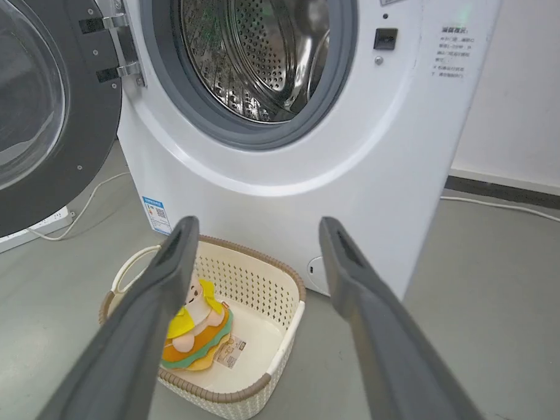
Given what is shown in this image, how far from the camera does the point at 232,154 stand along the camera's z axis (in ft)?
1.734

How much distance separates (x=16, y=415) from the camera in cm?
45.4

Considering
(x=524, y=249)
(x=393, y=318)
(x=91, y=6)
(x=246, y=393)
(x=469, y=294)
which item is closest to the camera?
(x=393, y=318)

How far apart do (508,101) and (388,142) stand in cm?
57.7

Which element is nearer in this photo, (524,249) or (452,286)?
(452,286)

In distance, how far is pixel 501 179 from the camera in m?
0.850

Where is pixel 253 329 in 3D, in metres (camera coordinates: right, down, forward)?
(-0.052, 0.230, 0.578)

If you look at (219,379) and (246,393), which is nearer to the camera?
(246,393)

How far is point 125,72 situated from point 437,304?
2.406 feet

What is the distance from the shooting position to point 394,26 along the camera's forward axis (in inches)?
12.89

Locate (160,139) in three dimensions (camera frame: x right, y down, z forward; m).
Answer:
(-0.232, -0.138, 0.566)

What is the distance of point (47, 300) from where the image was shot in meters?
0.643

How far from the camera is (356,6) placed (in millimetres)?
335

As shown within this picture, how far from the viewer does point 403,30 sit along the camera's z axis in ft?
1.068

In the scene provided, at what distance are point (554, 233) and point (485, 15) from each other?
0.728 meters

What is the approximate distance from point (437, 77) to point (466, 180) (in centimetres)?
67.1

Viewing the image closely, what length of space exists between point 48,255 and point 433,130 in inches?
36.49

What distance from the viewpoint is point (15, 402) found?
0.470 metres

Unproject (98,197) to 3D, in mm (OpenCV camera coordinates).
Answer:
(-628, -45, 983)

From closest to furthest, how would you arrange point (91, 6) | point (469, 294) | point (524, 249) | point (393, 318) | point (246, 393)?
1. point (393, 318)
2. point (246, 393)
3. point (91, 6)
4. point (469, 294)
5. point (524, 249)

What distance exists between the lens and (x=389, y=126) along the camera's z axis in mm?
372

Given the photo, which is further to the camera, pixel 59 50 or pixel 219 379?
pixel 219 379

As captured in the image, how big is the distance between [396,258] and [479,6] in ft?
1.071
